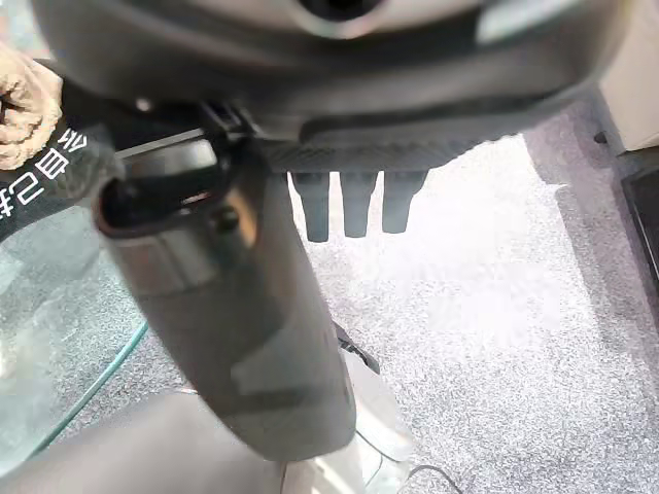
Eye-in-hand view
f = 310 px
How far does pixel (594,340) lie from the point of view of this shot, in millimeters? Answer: 492
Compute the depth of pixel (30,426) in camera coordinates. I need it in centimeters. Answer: 66.9
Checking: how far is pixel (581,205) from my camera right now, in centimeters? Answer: 60.5
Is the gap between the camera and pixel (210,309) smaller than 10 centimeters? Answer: Yes.
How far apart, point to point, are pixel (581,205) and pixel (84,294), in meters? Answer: 1.201
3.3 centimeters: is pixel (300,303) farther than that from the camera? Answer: Yes.
